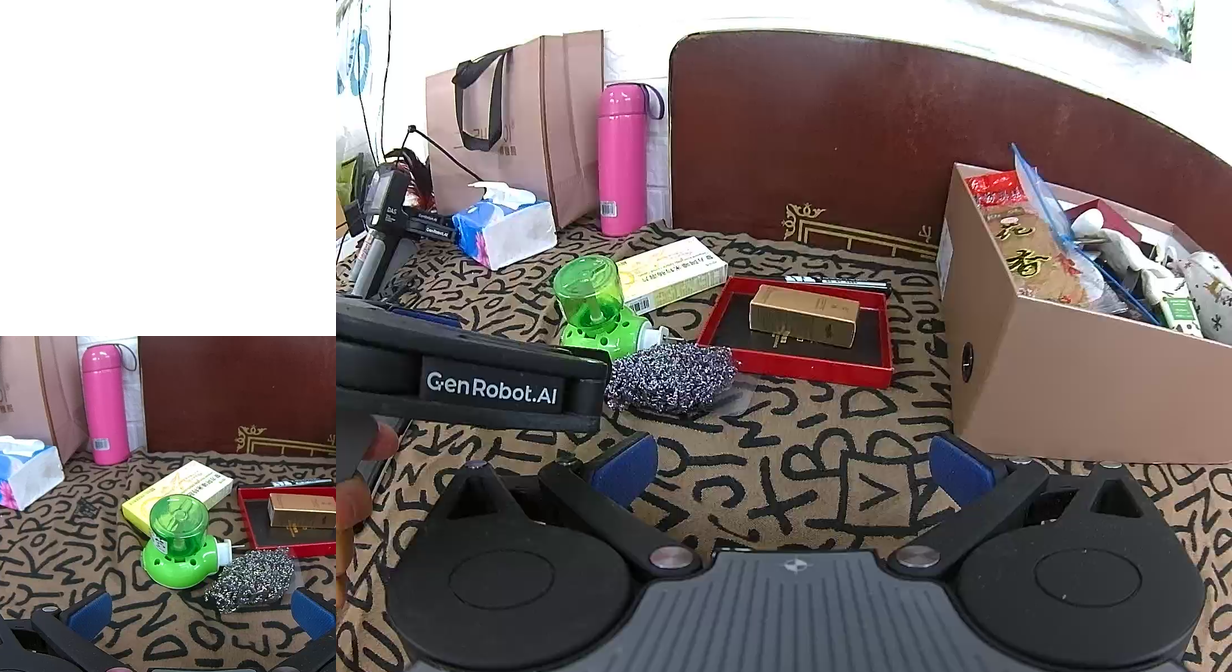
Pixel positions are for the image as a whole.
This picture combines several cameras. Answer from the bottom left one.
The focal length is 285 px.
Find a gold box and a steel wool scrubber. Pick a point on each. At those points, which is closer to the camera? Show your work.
Gold box: at (304, 511), depth ≈ 30.1 cm
Steel wool scrubber: at (250, 581), depth ≈ 23.1 cm
Comparison: 23.1 < 30.1
Answer: steel wool scrubber
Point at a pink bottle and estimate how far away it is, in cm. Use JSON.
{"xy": [104, 406], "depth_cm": 39.8}
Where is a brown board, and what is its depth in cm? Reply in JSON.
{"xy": [267, 380], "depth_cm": 39.9}
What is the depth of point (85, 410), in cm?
40.8
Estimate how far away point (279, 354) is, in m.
0.369
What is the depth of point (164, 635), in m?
0.218
